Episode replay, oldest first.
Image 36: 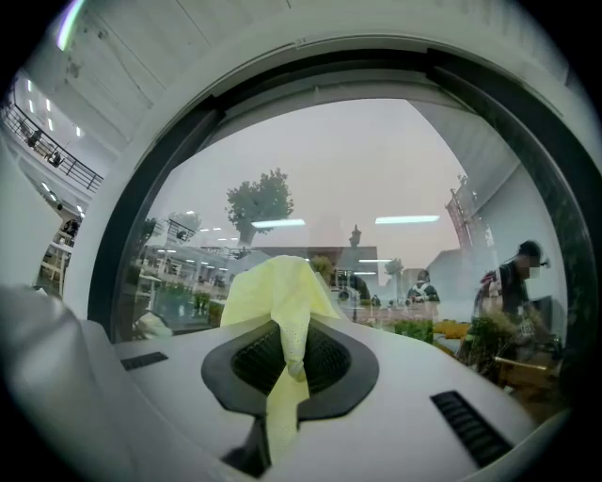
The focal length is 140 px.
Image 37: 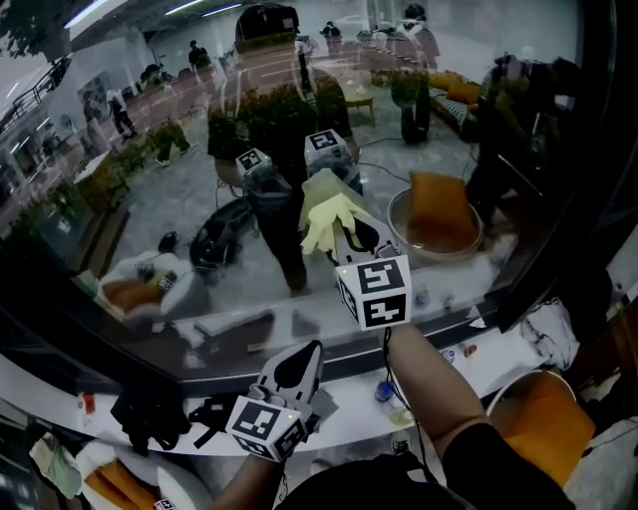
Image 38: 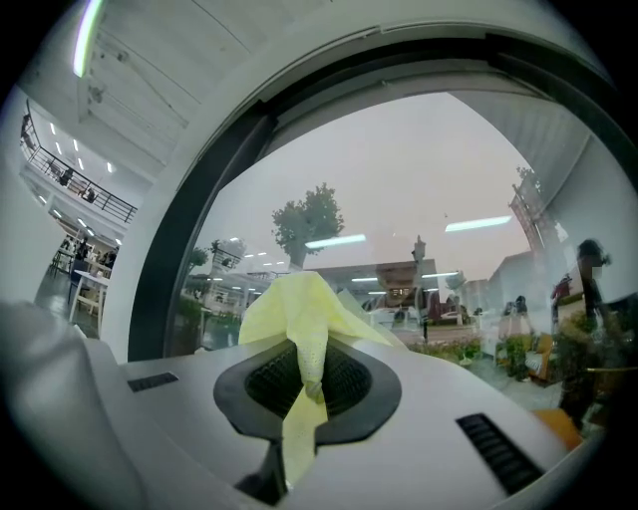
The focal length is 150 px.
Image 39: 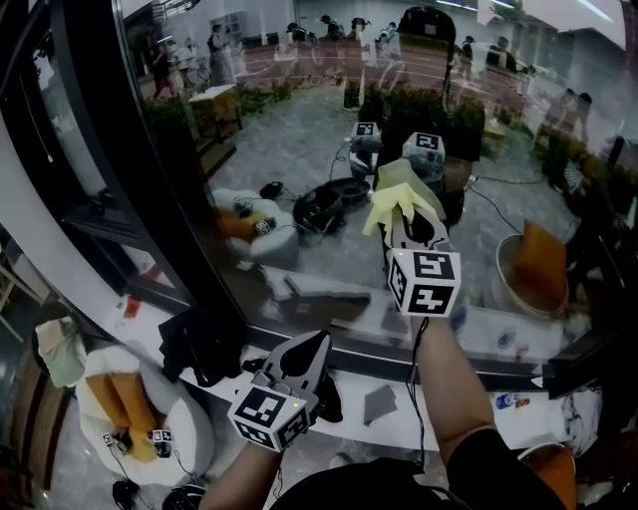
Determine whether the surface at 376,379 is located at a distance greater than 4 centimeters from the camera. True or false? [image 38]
true
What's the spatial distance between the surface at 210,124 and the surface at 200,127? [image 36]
Around 10.7 centimeters, point to point.
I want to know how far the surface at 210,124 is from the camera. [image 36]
Looks like 81.6 centimeters.
